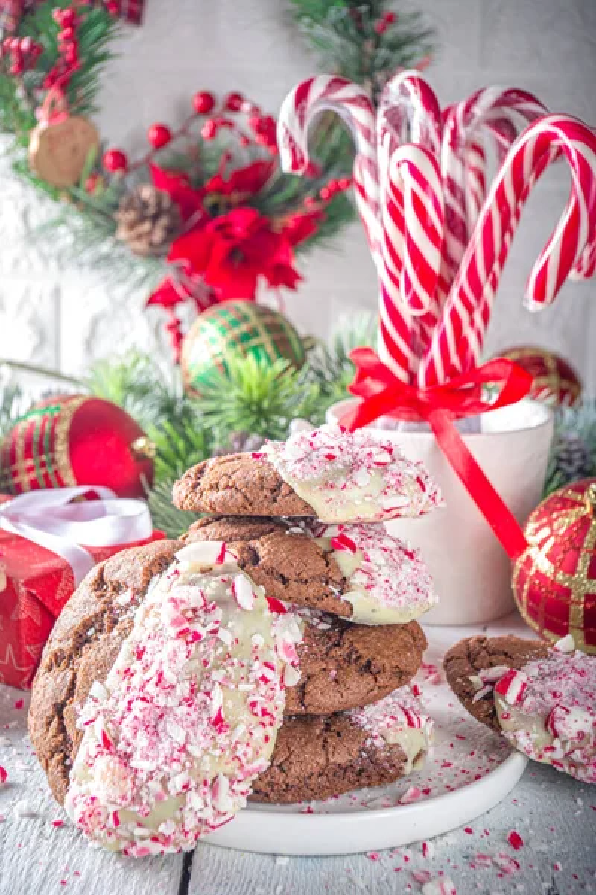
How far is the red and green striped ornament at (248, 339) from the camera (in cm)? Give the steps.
Endpoints: (180, 366), (301, 336)
Physical size ≈ 5.6 cm
Apparent size = √((301 − 180)² + (366 − 336)²) = 125 px
Focal length ≈ 1220 px
Depth = focal length × physical size / apparent size = 1220 × 5.6 / 125 = 54.7 cm
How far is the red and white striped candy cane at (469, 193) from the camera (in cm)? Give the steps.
Endpoints: (546, 108), (441, 299)
Physical size ≈ 7.8 cm
Apparent size = √((546 − 441)² + (299 − 108)²) = 218 px
Depth = focal length × physical size / apparent size = 1220 × 7.8 / 218 = 43.7 cm
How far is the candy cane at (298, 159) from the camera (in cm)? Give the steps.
Endpoints: (365, 92), (374, 263)
Physical size ≈ 6.1 cm
Apparent size = √((374 − 365)² + (263 − 92)²) = 171 px
Depth = focal length × physical size / apparent size = 1220 × 6.1 / 171 = 43.5 cm
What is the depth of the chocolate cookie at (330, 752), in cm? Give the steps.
Endpoints: (255, 781), (430, 735)
Physical size ≈ 4.6 cm
Apparent size = √((430 − 255)² + (781 − 735)²) = 181 px
Depth = focal length × physical size / apparent size = 1220 × 4.6 / 181 = 31.0 cm
